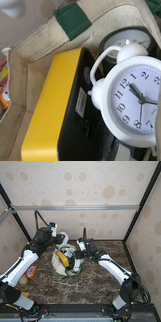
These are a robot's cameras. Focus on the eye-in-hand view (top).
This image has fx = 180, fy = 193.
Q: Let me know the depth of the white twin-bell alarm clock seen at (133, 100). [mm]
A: 181
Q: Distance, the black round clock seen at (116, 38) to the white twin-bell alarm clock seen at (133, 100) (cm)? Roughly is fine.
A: 11
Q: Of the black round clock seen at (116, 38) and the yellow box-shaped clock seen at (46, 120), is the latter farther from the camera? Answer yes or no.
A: no
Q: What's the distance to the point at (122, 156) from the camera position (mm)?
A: 141
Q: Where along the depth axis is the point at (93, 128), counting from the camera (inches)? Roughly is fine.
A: 9
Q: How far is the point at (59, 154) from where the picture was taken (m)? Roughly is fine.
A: 0.17
